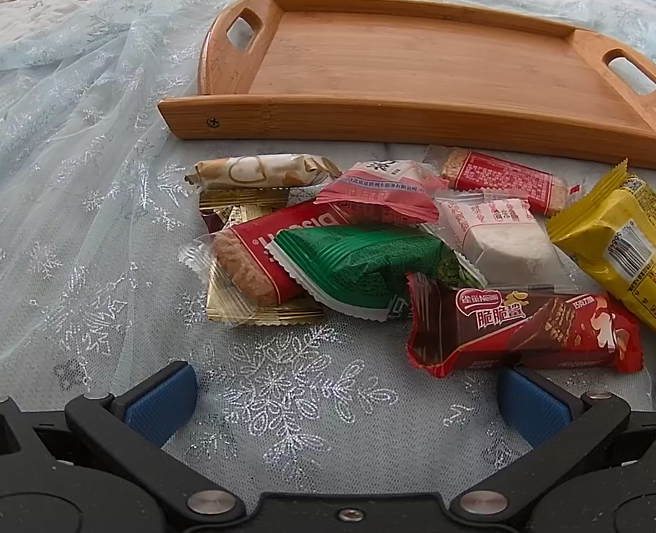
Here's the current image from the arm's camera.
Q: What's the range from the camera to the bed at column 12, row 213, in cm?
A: It's 20.3 cm away.
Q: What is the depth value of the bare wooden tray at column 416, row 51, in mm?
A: 340 mm from the camera.
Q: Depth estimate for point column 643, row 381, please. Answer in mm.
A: 143 mm, roughly.
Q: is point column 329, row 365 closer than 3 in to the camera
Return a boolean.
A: False
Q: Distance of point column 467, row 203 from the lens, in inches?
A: The depth is 7.5 in.
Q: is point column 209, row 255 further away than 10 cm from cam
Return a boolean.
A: True
